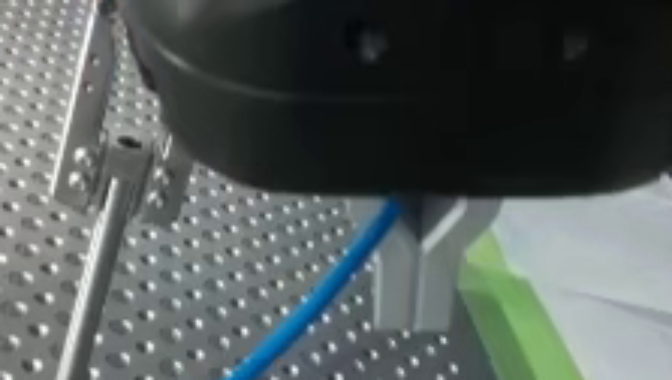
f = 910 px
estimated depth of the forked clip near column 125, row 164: 9.0 in
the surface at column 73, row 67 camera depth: 21.4 in
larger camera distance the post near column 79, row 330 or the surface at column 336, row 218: The surface at column 336, row 218
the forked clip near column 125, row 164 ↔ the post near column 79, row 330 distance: 2.2 in
